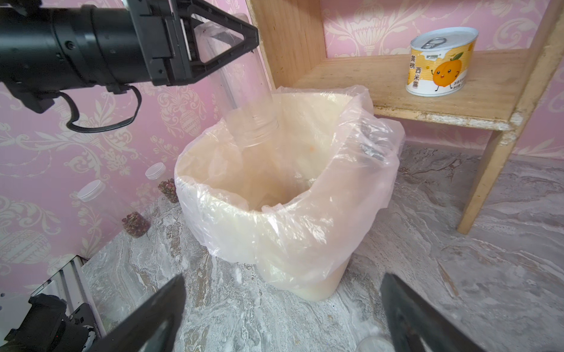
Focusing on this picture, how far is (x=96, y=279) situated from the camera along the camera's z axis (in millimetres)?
530

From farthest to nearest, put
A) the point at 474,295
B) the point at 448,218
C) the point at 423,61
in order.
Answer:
the point at 448,218
the point at 474,295
the point at 423,61

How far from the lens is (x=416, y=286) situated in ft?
1.080

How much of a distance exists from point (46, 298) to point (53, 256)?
0.333 metres

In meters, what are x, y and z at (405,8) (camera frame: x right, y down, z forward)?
(0.247, -0.312, 0.398)

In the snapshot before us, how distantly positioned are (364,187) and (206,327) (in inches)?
15.14

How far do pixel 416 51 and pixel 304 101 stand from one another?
0.544 feet

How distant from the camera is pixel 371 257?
14.84 inches

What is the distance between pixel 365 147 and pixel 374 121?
4.1 centimetres

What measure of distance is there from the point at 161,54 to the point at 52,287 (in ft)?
2.510

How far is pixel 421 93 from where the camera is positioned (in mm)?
300

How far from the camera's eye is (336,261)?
16.8 cm

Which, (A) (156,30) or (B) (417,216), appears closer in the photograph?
(A) (156,30)

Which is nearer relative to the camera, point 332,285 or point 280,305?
point 332,285

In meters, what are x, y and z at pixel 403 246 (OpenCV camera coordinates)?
(0.224, 0.121, 0.374)

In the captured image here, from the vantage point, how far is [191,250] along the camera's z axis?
506 mm

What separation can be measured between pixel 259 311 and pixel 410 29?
0.600 meters

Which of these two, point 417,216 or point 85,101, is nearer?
point 417,216

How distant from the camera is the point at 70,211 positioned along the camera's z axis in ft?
1.926

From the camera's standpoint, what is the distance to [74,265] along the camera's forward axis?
0.593 m

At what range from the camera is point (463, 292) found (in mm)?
307

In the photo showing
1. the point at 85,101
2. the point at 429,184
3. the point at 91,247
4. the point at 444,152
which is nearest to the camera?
the point at 429,184

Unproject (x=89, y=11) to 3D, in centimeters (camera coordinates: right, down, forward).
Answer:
(-15.4, -12.3, 15.8)
